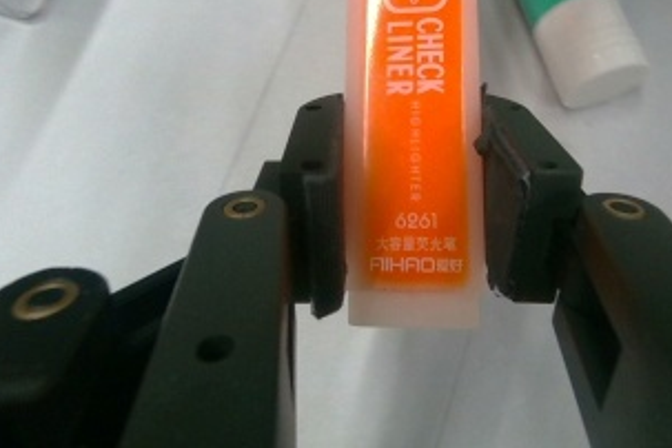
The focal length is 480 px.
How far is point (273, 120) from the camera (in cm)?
17.0
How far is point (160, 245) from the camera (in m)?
0.163
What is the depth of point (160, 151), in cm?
17.2
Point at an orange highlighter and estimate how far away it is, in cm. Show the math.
Location: (411, 87)
Edge pixels: (347, 121), (480, 121)
Size in pixels = 480 - 347 = 133 px
Actual size ≈ 2.2 cm
Depth = focal length × actual size / size in pixels = 480 × 2.2 / 133 = 7.9 cm
